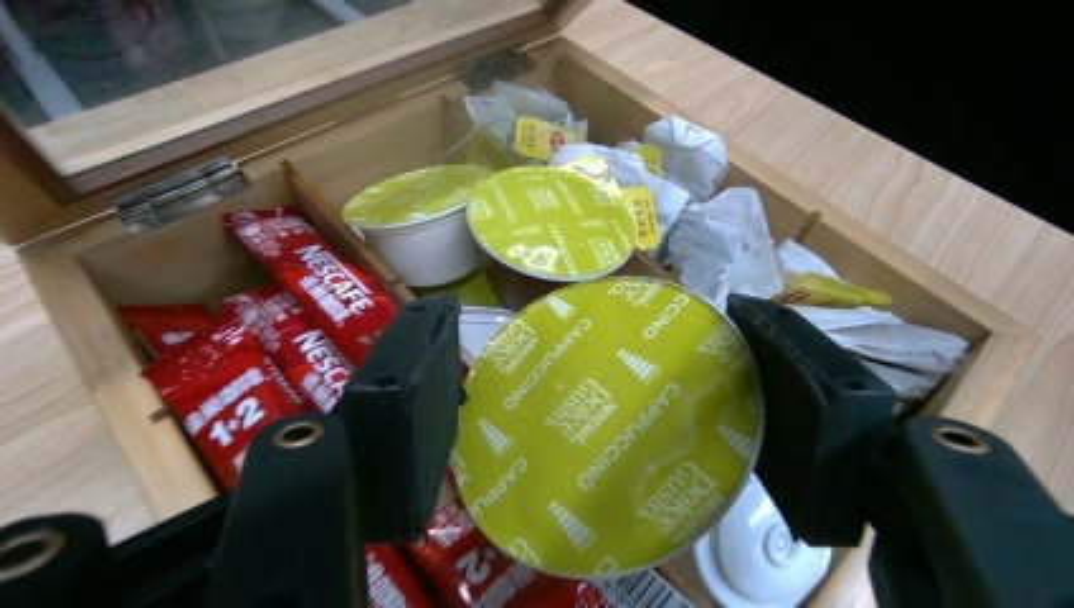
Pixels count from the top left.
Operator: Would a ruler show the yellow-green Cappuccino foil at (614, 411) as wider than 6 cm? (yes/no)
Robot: no
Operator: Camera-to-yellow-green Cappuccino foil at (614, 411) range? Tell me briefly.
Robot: About 8.1 cm.
